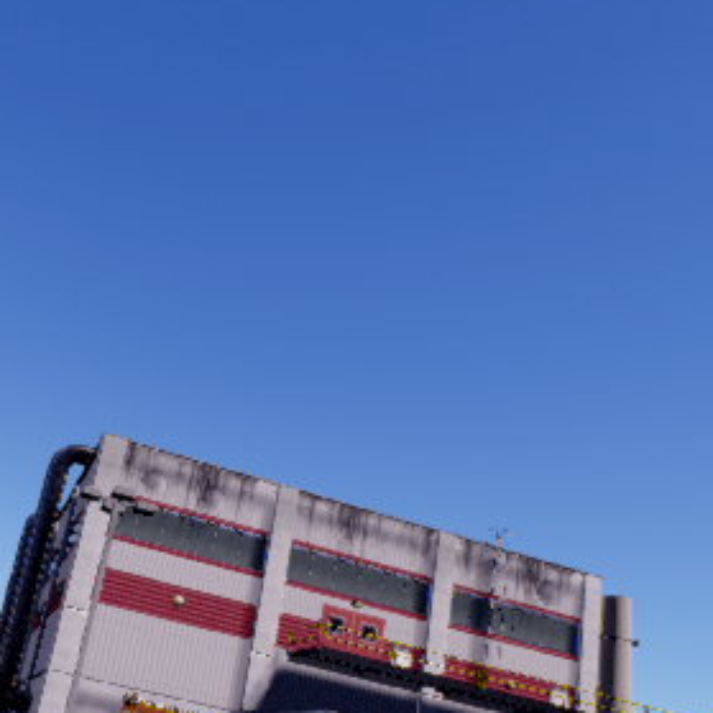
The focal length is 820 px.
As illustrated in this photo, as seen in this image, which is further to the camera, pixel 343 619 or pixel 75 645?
pixel 343 619

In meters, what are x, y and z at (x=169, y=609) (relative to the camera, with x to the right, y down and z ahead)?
(-7.51, 10.43, 31.28)

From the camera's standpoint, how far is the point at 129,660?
29651 mm

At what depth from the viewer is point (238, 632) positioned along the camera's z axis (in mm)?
32250

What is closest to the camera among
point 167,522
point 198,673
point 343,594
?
point 198,673

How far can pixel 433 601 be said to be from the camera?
36.8 meters

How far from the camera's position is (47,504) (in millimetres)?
35542

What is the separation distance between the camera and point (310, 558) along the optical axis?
35278mm

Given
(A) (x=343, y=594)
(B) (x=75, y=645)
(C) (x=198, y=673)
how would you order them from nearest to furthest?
(B) (x=75, y=645) → (C) (x=198, y=673) → (A) (x=343, y=594)

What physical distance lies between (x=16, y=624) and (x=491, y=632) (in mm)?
21676

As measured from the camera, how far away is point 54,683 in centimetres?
2779

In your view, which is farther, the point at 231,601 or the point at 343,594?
the point at 343,594

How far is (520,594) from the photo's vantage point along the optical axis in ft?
129

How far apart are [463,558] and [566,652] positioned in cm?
661

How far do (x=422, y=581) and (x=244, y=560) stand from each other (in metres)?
8.56

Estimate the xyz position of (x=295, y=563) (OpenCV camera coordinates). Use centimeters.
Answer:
(-269, 925, 3485)

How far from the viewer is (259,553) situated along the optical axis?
34.3 metres

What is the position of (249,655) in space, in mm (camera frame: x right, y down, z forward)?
(-4340, 12490, 31944)

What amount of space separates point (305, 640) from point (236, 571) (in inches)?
165

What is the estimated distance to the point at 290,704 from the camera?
3199 centimetres

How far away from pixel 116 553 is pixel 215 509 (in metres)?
4.80

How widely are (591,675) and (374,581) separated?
11527 millimetres
